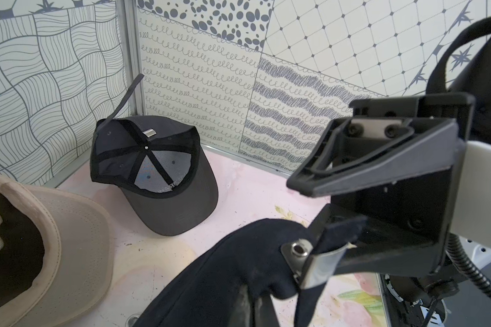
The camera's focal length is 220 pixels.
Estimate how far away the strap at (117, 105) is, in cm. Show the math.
Physical span ≈ 13.0 cm
Edge pixels: (96, 134), (142, 74)
Apparent span = √((142 − 96)² + (134 − 74)²) = 76 px
Distance from the camera = focal length × physical span / apparent span = 220 × 13.0 / 76 = 37.6 cm
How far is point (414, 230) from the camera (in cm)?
12.8
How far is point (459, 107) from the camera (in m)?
0.113
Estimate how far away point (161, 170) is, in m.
0.532
